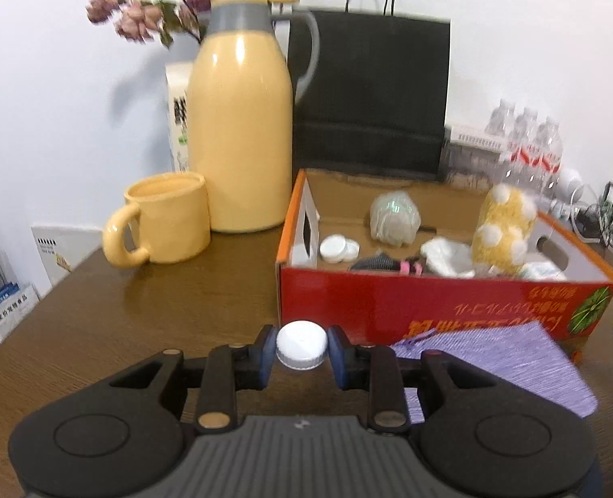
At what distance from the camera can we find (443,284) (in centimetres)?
16.9

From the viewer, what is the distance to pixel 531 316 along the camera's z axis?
0.600 ft

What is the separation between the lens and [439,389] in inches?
2.79

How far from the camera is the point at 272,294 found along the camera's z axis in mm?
263

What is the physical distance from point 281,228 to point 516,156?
0.472m

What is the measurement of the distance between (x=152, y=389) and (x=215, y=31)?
0.367 m

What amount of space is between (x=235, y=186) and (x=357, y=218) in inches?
6.32

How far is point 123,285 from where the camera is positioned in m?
0.262

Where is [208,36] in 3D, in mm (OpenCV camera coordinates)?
(-115, -256, 279)

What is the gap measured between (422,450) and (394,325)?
147 mm

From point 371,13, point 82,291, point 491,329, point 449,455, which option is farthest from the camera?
point 371,13

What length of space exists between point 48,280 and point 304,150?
3.700 ft

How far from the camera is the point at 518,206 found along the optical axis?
0.751 feet

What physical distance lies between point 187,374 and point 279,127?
0.312 metres

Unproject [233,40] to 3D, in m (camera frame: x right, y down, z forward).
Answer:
(-0.082, -0.238, 0.276)

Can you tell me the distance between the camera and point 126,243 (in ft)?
1.007

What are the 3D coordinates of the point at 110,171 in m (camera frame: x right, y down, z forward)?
(-0.497, -0.203, 0.631)

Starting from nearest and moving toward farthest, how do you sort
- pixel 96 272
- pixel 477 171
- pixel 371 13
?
1. pixel 96 272
2. pixel 371 13
3. pixel 477 171

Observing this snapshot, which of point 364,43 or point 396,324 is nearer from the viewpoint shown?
point 396,324

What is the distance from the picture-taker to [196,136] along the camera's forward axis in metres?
0.321

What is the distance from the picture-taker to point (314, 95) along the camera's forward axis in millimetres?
422

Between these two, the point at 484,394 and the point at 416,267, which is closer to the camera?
the point at 484,394

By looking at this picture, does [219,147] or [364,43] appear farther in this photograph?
[364,43]
